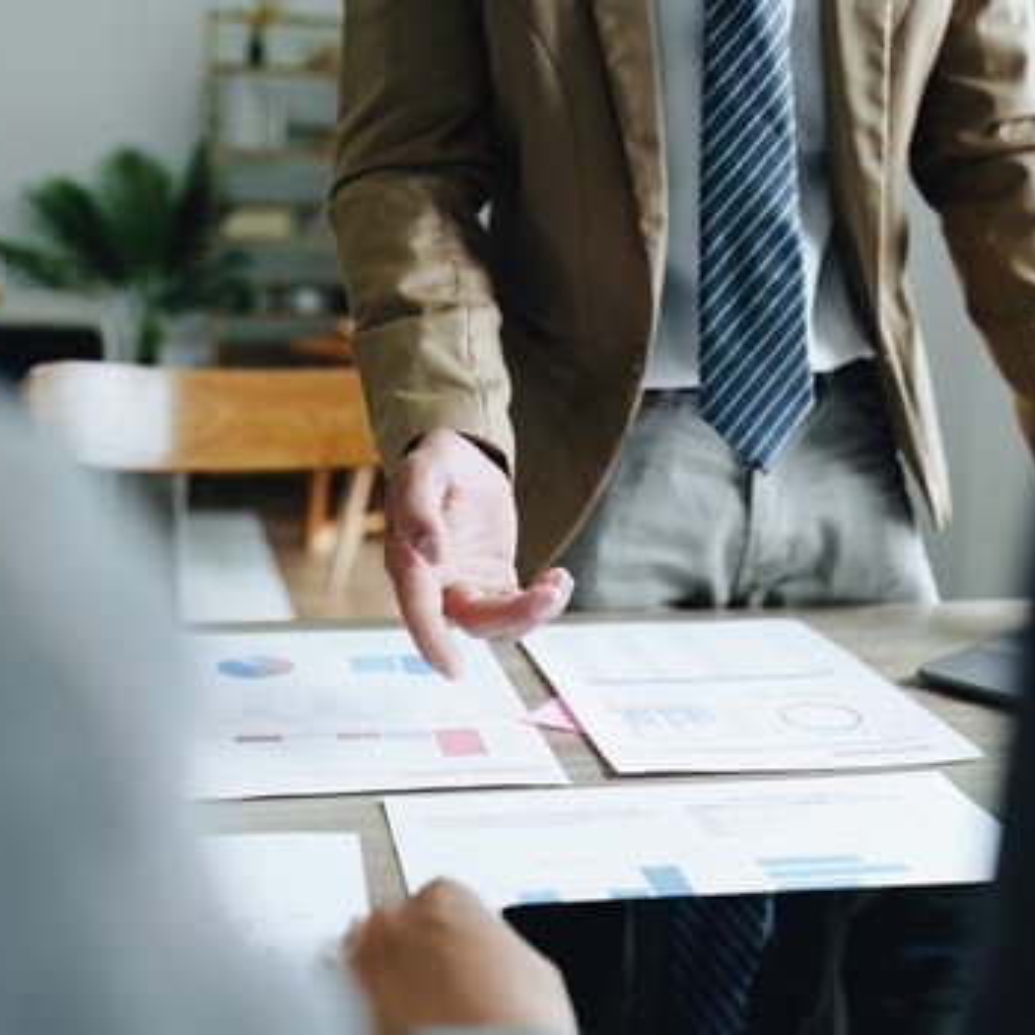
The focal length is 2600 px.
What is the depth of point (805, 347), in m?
2.000
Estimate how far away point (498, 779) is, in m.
1.562
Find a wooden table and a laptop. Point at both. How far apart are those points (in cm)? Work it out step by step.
Wooden table: pixel (847, 625), depth ≈ 194.4 cm
Laptop: pixel (980, 669), depth ≈ 176.8 cm
Offset across the image ≈ 8.0 cm
Depth offset = 194.4 - 176.8 = 17.6 cm
Distance = sqrt(offset across the image^2 + depth offset^2) = sqrt(8.0^2 + 17.6^2) = 19.3 cm
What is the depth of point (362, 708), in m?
1.679
